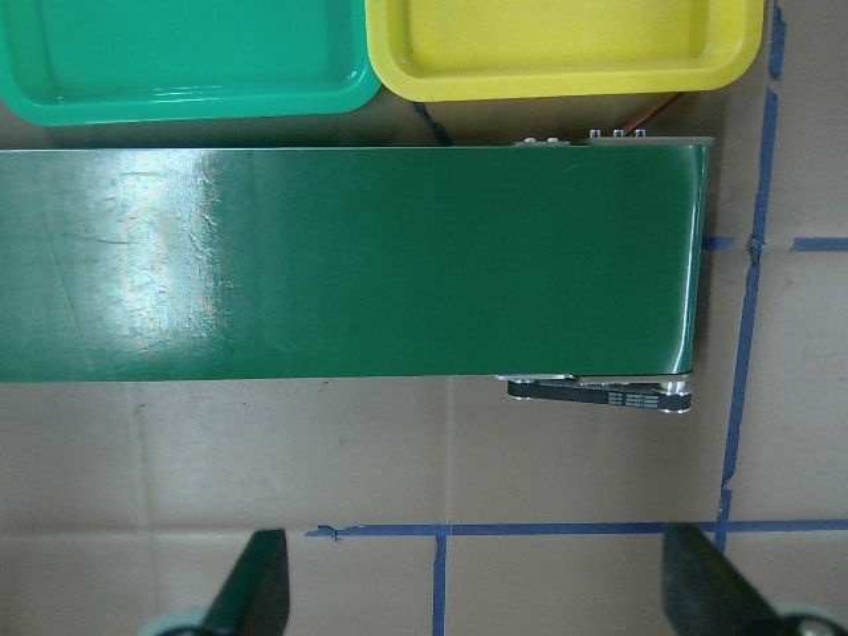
**Sideways and up-down adjustment to point the claw at the yellow tray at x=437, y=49?
Options: left 0.5cm / up 22.0cm | left 0.5cm / down 22.0cm**
left 0.5cm / up 22.0cm

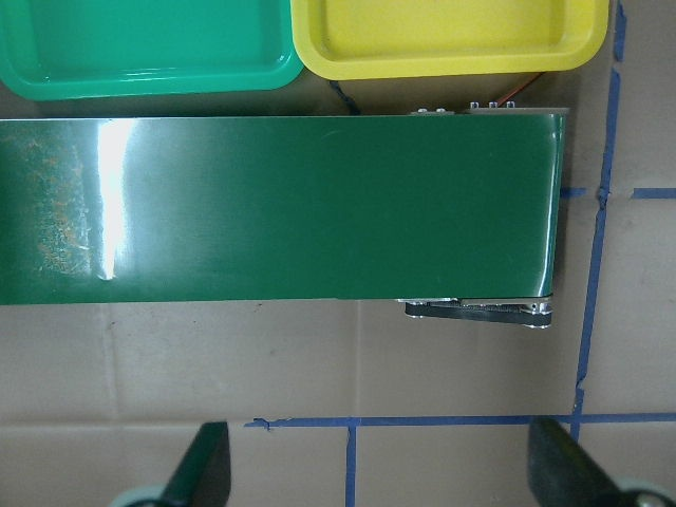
**Sideways and up-down adjustment to point the claw at the yellow tray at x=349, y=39?
Options: left 0.5cm / down 22.0cm | left 0.5cm / up 22.0cm**
left 0.5cm / up 22.0cm

